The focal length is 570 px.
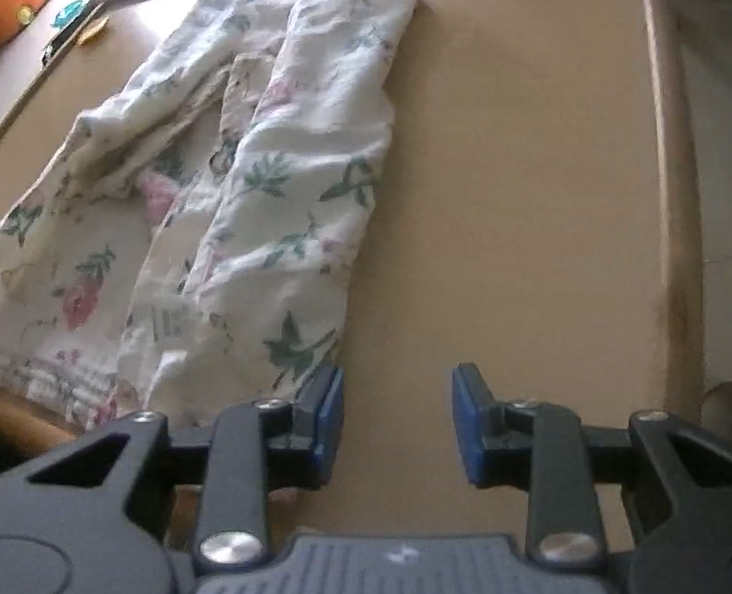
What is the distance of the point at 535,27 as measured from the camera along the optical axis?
26.7cm

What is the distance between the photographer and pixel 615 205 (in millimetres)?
203

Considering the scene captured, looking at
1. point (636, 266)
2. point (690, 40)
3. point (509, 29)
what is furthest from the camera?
point (690, 40)

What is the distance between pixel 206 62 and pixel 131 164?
75mm

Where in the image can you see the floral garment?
(222, 189)

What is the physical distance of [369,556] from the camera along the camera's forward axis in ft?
0.18

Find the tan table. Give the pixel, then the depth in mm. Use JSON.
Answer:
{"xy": [523, 158], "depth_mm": 226}

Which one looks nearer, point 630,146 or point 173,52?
point 630,146

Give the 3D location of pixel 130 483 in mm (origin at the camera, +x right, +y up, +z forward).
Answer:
(-30, -24, 67)

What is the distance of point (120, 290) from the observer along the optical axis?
9.74 inches

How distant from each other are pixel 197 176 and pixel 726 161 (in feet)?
2.41

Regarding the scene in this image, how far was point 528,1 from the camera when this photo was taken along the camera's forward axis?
0.28m

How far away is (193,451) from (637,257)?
16.7 centimetres

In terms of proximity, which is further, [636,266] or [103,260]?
[103,260]

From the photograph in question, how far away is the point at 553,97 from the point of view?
23.9 cm

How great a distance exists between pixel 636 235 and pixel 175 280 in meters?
0.18

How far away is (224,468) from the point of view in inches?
2.89

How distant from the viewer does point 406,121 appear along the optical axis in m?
0.26

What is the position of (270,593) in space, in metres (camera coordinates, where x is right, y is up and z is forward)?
(-0.009, -0.028, 0.049)
